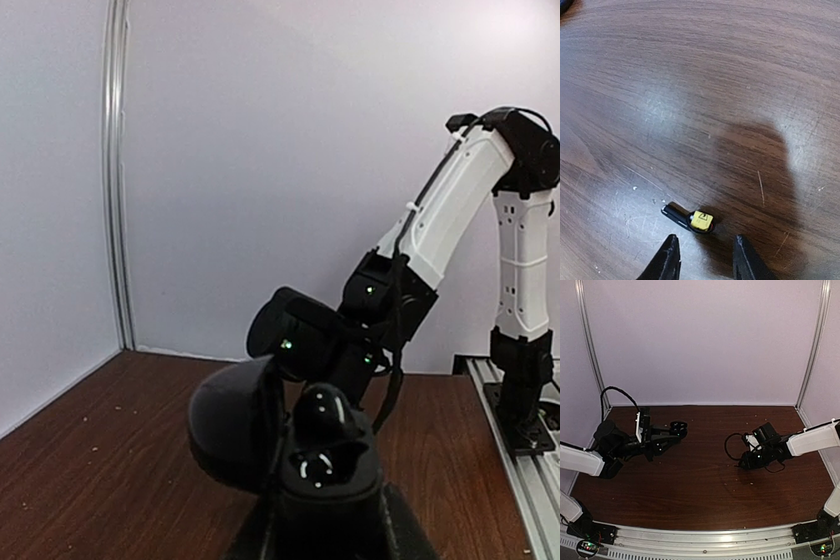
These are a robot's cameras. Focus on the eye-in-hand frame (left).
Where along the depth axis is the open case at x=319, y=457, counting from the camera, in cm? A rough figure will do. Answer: 8 centimeters
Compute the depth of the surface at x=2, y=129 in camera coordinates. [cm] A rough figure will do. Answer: 54 centimeters
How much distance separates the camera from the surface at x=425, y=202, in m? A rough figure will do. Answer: 0.39 meters
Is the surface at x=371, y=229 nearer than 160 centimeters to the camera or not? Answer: yes
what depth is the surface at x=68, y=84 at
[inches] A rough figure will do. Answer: 26 inches
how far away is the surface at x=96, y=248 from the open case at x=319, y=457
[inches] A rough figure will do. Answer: 33 inches
